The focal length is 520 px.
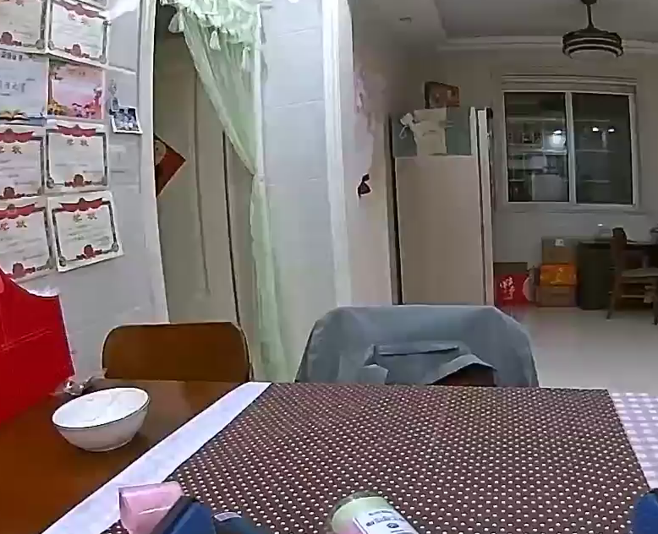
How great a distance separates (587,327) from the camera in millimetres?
3746

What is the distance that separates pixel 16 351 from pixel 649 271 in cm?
458.7

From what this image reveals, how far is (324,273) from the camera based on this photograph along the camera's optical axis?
2.635 meters

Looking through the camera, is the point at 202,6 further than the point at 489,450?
Yes

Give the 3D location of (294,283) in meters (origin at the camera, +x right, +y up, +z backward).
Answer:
(-0.174, -0.081, -2.662)

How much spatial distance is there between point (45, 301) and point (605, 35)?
149.45 inches

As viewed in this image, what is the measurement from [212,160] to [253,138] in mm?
246

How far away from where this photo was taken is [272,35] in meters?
2.577

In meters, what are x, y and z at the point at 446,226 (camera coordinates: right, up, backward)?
(0.896, 0.328, -3.987)

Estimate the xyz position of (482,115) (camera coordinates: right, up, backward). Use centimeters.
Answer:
(112.7, 119.6, -379.5)

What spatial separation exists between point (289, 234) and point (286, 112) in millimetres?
623

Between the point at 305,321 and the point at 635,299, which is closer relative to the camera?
the point at 305,321

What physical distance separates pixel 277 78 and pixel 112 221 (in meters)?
1.371

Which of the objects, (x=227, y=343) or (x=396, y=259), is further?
(x=396, y=259)

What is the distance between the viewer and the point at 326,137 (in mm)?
2553

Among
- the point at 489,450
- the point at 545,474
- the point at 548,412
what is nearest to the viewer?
the point at 545,474

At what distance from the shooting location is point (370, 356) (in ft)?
3.728

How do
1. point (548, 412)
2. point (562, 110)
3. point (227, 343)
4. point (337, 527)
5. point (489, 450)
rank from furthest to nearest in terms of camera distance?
point (562, 110), point (227, 343), point (548, 412), point (489, 450), point (337, 527)

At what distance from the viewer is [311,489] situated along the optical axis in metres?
0.572

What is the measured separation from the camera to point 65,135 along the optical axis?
1.352 meters

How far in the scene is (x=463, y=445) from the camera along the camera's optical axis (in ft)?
2.108

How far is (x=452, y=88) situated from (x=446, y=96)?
141 millimetres

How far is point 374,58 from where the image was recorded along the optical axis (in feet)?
11.671
